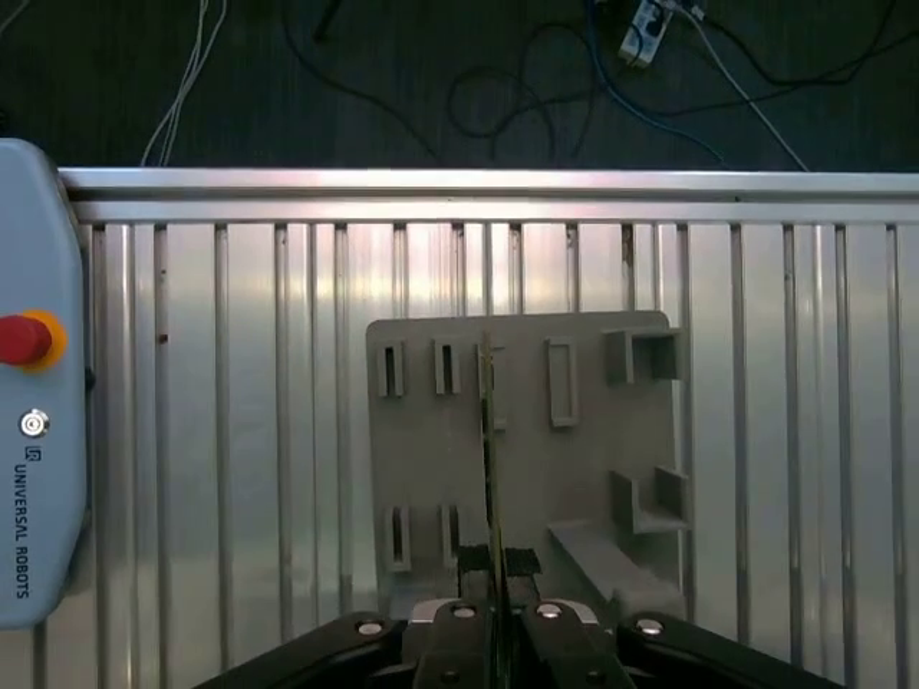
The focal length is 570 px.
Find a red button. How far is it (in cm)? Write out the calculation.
Position in the image: (23, 336)
Edge pixels: (25, 317), (25, 363)
Apparent size = 363 − 317 = 46 px
Physical size ≈ 2.6 cm
Depth = focal length × physical size ÷ apparent size = 570 × 2.6 ÷ 46 = 32.2 cm
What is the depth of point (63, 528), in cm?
33.8
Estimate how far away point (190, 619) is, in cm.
37.3
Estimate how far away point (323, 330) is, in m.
0.383
